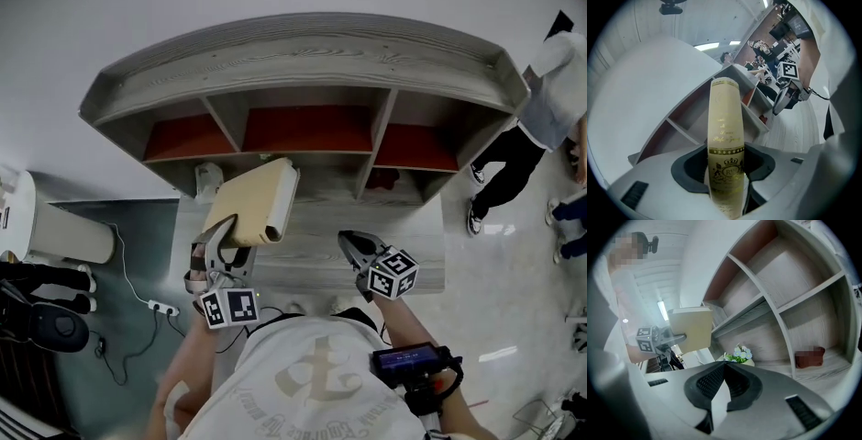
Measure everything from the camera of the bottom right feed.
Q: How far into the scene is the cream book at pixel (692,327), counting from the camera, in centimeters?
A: 23.1 centimeters.
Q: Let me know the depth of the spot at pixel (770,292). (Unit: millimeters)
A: 230 millimeters.
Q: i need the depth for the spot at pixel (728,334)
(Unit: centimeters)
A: 53.7 centimeters.
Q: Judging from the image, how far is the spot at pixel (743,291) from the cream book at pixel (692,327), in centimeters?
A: 31.5 centimeters.
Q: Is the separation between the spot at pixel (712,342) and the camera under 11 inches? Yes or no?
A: No.
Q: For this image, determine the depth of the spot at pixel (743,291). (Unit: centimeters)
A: 32.3 centimeters.
